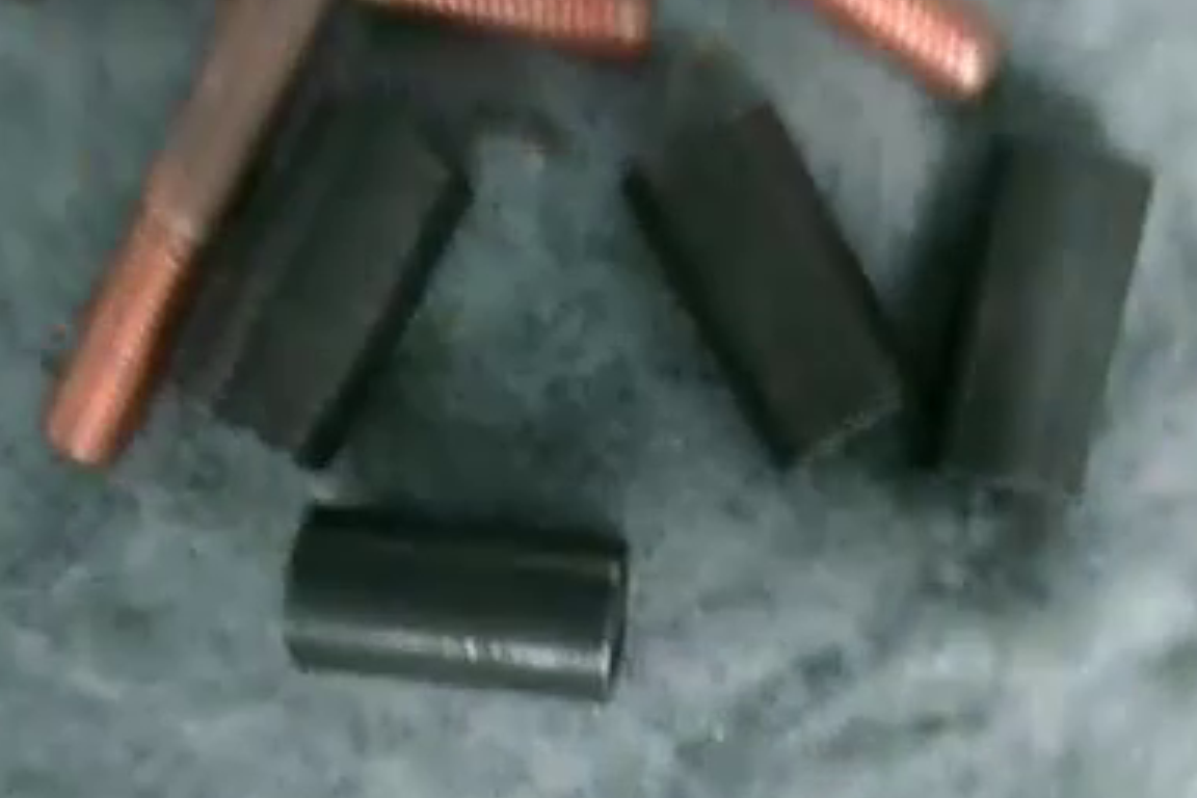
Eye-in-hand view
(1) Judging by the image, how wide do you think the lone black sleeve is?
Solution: Probably around 1.8 cm.
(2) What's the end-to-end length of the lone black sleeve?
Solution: It measures roughly 3.5 cm.
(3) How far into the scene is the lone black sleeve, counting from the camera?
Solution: Approximately 14.3 cm.
